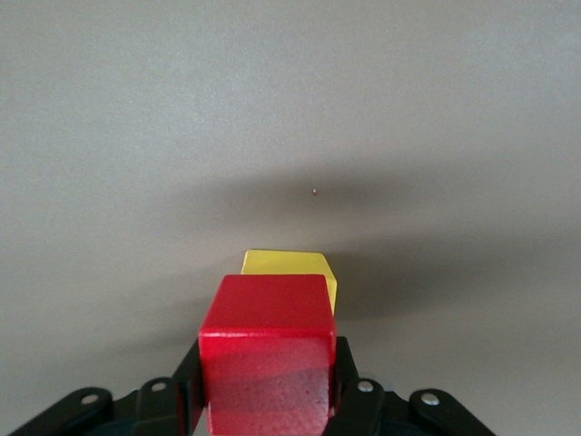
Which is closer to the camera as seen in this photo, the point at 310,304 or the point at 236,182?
the point at 310,304

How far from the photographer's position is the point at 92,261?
219mm

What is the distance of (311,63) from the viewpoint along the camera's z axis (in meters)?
0.203

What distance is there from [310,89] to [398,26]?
0.062 m

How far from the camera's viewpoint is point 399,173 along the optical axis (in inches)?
8.64

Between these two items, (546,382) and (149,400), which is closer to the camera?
(149,400)

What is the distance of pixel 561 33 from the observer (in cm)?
20.8

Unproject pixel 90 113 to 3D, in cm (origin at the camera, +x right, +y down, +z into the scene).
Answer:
(-11.7, -6.3, 20.1)

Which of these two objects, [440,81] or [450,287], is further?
[450,287]

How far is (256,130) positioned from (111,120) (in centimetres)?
8.4

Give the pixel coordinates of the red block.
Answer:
(264, 351)

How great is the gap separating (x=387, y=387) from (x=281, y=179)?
0.546 feet

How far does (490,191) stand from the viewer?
226 millimetres

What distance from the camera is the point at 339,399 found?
0.122 meters

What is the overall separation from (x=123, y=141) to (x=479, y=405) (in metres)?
0.306

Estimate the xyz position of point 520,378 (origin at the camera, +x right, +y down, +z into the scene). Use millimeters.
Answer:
(168, 115, 257)

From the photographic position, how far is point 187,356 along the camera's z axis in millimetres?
137

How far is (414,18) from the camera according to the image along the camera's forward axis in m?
0.201
